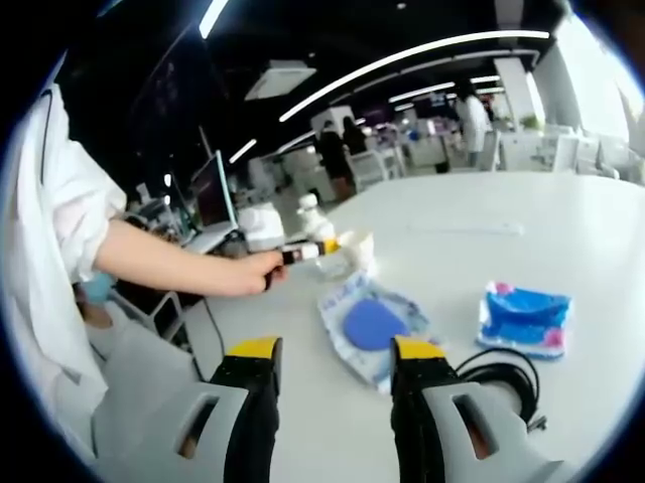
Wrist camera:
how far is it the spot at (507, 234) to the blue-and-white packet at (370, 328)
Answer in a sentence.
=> The Euclidean distance from the spot at (507, 234) to the blue-and-white packet at (370, 328) measures 35.8 centimetres.
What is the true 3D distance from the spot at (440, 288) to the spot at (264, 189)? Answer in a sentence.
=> Measured point to point, the spot at (440, 288) and the spot at (264, 189) are 477.3 centimetres apart.
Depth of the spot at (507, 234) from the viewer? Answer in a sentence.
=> The photo places the spot at (507, 234) at a depth of 34.5 centimetres.
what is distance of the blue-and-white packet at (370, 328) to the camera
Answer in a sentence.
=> Seen from the camera, the blue-and-white packet at (370, 328) lies at a depth of 27.9 centimetres.
